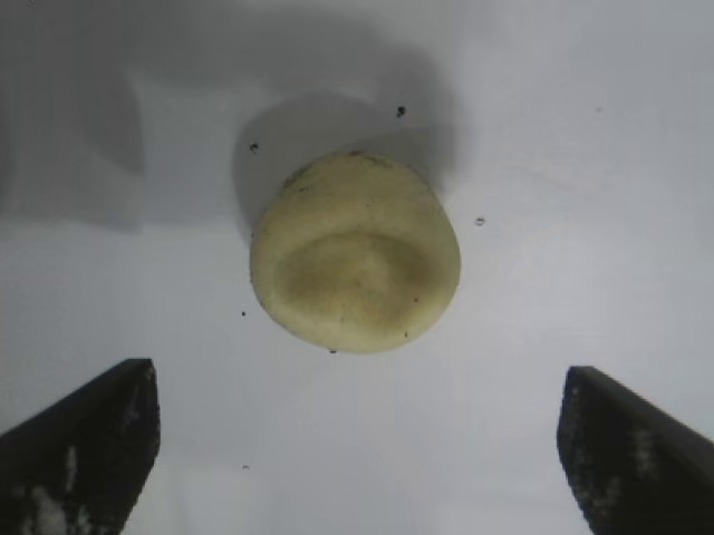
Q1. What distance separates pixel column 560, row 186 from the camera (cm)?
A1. 17.6

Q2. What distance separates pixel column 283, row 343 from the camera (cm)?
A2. 19.2

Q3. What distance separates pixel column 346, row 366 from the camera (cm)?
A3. 19.4

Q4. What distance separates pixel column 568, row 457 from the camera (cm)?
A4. 11.8

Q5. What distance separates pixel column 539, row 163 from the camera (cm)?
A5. 17.5

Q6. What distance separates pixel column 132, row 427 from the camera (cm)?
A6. 10.8

